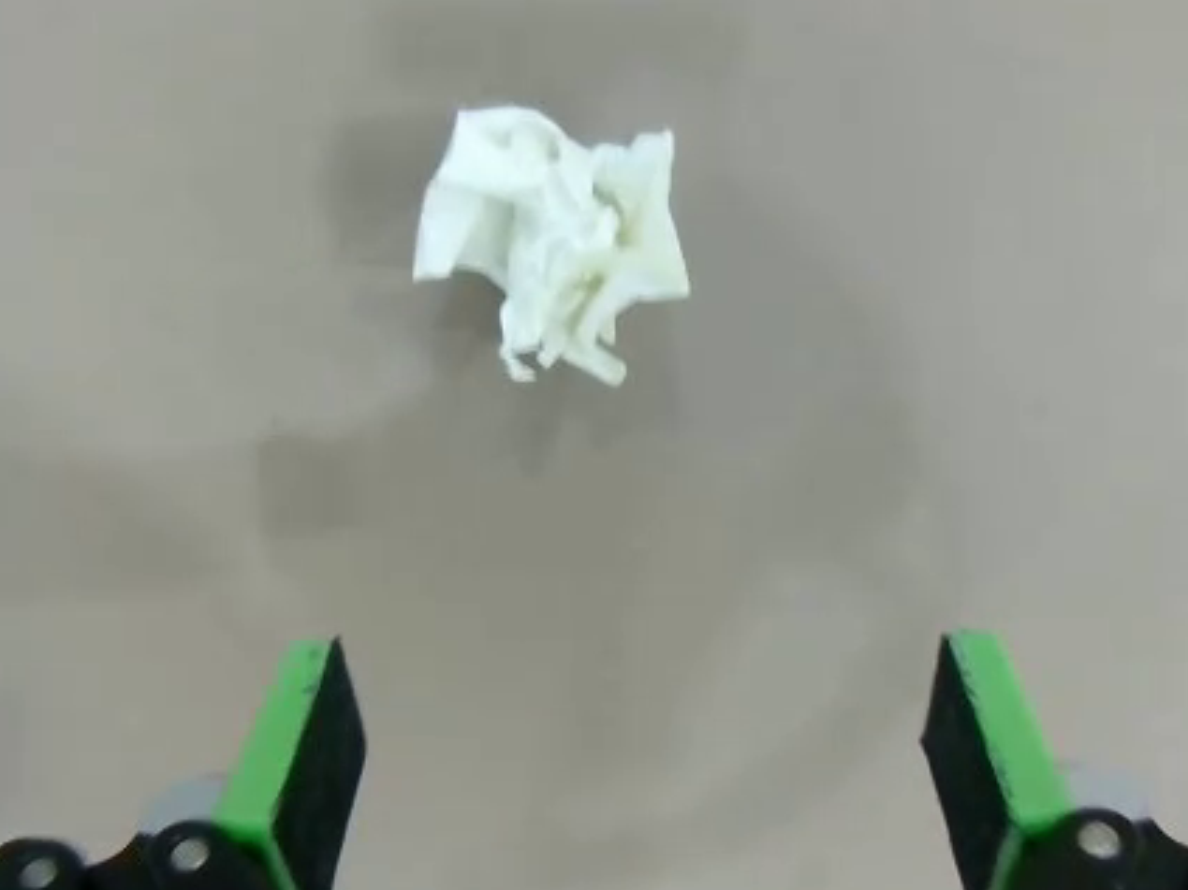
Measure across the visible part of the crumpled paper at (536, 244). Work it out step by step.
Real size ≈ 5.7 cm
Edges: (417, 237), (683, 254)
Apparent size = √((683 − 417)² + (254 − 237)²) = 267 px
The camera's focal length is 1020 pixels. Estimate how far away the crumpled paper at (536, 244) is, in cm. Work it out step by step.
Distance from the camera = focal length × real size / apparent size = 1020 × 5.7 / 267 = 21.8 cm
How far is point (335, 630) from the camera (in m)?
0.237
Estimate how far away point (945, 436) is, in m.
0.251
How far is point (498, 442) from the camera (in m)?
0.236
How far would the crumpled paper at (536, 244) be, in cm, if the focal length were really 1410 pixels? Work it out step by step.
Distance from the camera = focal length × real size / apparent size = 1410 × 5.7 / 267 = 30.1 cm
